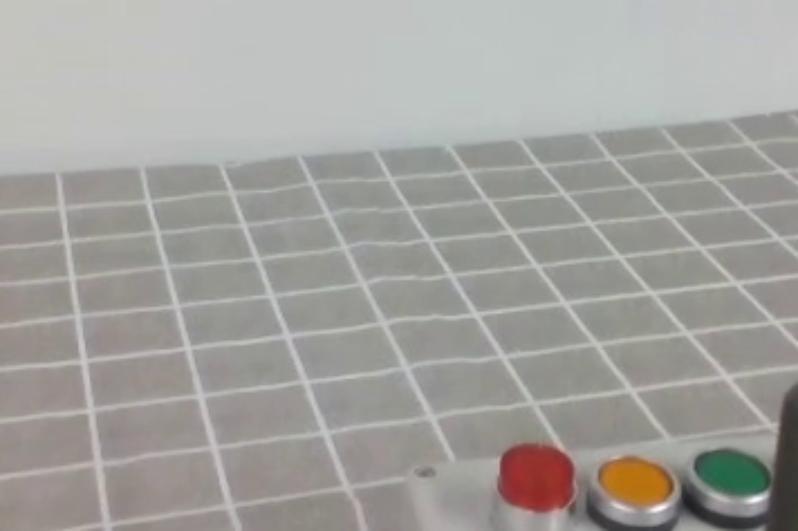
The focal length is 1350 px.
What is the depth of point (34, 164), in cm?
80.0
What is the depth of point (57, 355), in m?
0.636
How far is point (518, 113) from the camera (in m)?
0.861
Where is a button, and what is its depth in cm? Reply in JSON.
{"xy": [633, 498], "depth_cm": 43.2}
